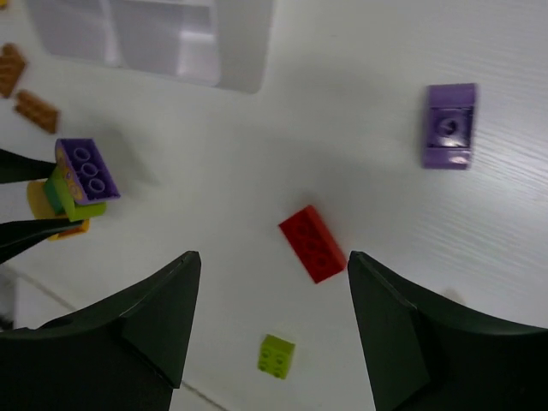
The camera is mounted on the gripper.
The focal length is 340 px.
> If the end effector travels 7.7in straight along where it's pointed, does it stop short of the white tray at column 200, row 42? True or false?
true
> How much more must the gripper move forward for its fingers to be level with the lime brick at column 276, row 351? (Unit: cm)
3.2cm
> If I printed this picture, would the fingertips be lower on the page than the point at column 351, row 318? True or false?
false
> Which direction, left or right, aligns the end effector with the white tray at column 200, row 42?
left
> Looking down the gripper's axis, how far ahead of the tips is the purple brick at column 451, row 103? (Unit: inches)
5.1in
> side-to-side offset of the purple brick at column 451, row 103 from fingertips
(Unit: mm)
right: 125mm
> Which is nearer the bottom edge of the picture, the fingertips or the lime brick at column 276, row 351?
the lime brick at column 276, row 351
